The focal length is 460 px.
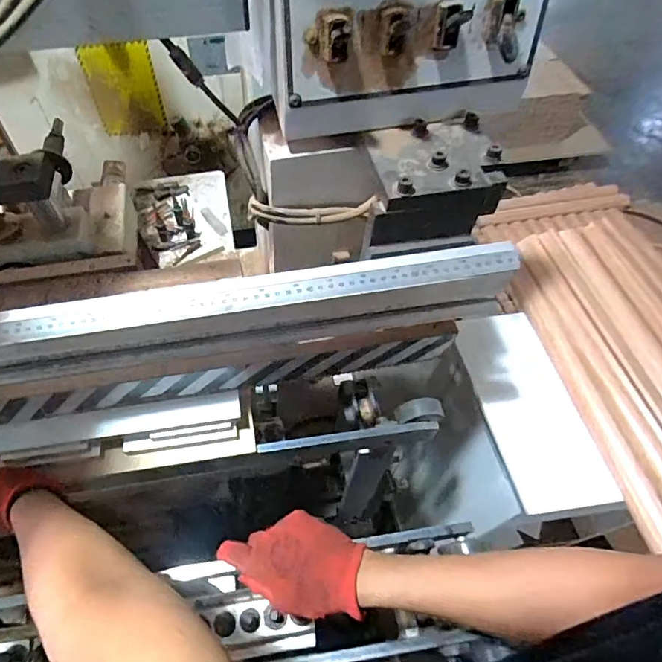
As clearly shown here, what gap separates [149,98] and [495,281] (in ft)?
4.320

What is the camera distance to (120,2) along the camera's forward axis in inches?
13.33

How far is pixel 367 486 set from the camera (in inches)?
38.60

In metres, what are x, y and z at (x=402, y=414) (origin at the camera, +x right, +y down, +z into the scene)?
(0.086, 0.107, 0.612)

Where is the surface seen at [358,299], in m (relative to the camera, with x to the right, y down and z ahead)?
(0.022, -0.030, 0.440)

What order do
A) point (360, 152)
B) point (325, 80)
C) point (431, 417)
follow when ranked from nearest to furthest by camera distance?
1. point (325, 80)
2. point (360, 152)
3. point (431, 417)

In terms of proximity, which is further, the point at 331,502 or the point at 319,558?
the point at 331,502

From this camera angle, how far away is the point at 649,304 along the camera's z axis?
30.50 inches

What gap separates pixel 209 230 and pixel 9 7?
22.07 inches

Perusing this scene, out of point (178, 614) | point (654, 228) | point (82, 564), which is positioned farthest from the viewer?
point (654, 228)

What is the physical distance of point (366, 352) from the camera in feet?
1.788

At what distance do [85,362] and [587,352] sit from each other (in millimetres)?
694

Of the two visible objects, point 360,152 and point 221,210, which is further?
point 221,210

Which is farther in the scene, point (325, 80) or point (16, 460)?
point (16, 460)

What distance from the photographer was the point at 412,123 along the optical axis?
451 mm

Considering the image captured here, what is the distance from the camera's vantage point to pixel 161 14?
0.350 metres

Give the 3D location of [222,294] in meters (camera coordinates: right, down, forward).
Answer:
(-0.102, -0.033, 0.413)

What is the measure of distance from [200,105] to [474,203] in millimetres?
1228

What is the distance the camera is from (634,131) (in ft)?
8.031

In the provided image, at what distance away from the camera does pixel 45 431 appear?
1.644 feet

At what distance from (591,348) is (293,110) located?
1.903 ft

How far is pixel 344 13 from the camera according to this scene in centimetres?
36.4

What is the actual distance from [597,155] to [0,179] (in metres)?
2.397
